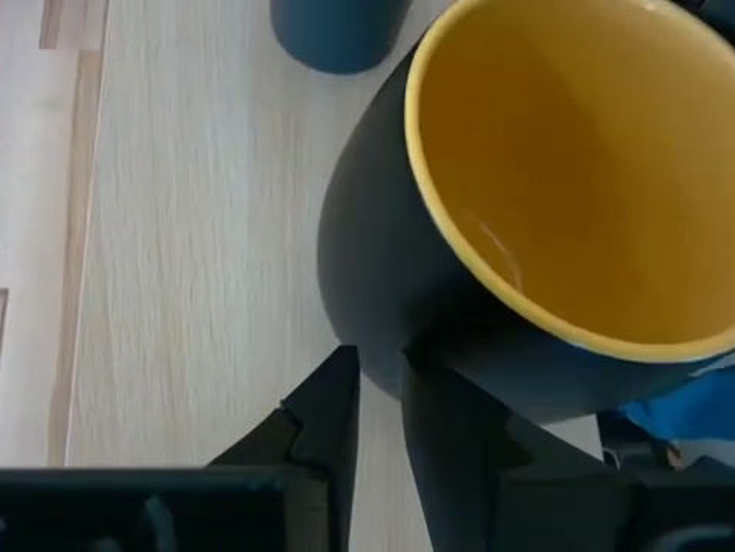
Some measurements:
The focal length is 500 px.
- Is point [346, 433] out past 3.7 inches from the camera? Answer in JSON.
- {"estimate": false}
- From the camera's point of view, which is nearer: point [653, 281] or point [137, 105]? Answer in JSON.
- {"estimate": "point [653, 281]"}
- How far from point [137, 105] is point [346, 384] (inches)? Answer in JSON.
- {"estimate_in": 6.8}
- Give me the depth of point [238, 302]. (in inches) Answer in JSON.
- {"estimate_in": 7.3}
- Estimate how far from the lens point [346, 384] is. (in inches) Answer in JSON.
- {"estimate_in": 3.3}
- How much distance separates the camera from point [495, 293] (inches)? Answer in JSON.
- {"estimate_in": 3.1}
- how far away is point [254, 394] from the camera in this shot
(in inches) Answer in JSON.
- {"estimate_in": 7.0}
